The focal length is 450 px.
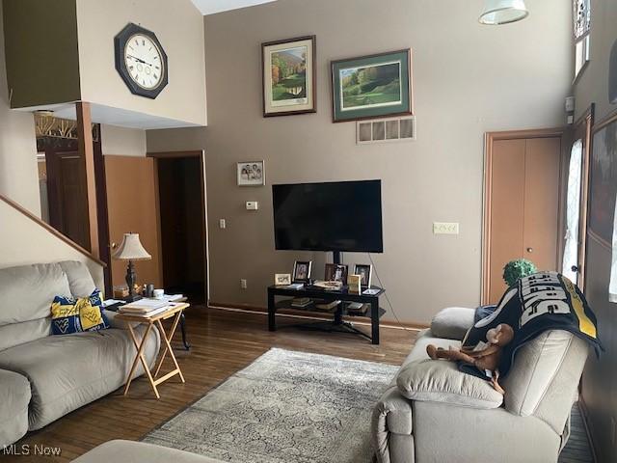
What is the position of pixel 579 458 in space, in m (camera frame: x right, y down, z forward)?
(1.52, 1.27, 2.52)

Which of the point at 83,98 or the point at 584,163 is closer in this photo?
the point at 584,163

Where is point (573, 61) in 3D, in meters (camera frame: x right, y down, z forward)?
(2.45, -1.57, 4.16)

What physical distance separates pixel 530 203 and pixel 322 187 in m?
2.10

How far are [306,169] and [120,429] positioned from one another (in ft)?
11.1

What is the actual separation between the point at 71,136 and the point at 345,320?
4.01 metres

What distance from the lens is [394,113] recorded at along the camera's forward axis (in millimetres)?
4863

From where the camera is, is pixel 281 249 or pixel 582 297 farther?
pixel 281 249

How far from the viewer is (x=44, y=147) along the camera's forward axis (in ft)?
17.4

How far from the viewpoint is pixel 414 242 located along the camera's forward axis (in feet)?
16.1

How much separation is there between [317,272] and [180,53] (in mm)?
3114

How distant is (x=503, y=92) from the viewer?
14.6 ft

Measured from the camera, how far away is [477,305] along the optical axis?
15.5 ft

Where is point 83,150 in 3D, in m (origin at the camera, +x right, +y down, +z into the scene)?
(-2.15, -0.77, 4.29)

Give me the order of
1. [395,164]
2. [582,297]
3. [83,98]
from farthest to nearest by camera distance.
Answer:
[395,164]
[83,98]
[582,297]

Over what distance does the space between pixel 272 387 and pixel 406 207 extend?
2450 millimetres

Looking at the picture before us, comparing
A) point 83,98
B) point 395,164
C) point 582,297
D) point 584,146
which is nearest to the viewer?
point 582,297

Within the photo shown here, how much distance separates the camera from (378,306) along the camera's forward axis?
15.1 ft

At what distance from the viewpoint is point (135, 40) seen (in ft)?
15.5

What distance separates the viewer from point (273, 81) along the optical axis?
5438 millimetres

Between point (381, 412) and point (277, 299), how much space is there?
3500 mm

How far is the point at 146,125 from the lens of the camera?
589 centimetres
